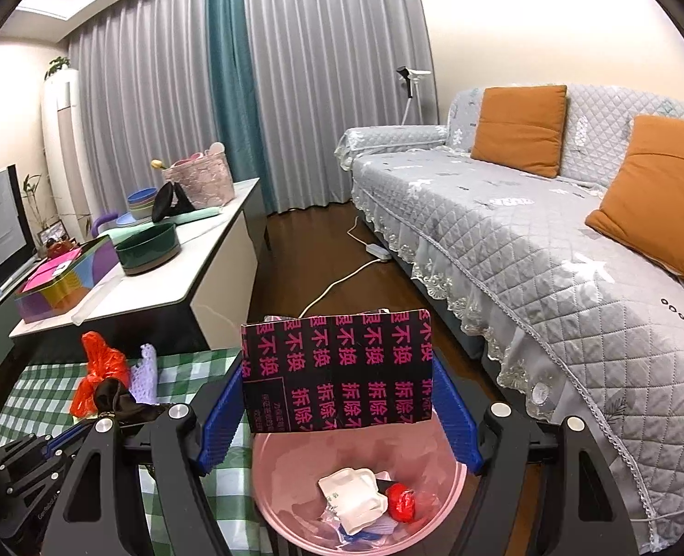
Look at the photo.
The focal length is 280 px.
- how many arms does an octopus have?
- an octopus has eight arms.
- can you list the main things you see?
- sofa, cushions, curtains, checked cloth, pink basin, black and pink box, cabinet, basket, bowls
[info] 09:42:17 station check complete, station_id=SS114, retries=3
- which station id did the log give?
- the station id in the log is SS114.
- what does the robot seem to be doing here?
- it looks like it's clearing things off the table into a basin.
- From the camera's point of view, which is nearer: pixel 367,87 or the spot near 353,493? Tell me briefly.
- Closer: the spot near 353,493
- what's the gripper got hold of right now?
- it's holding a flat black box with pink chinese characters on it.
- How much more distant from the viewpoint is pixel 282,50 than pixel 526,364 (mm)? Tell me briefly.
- Around 1175mm, I think.
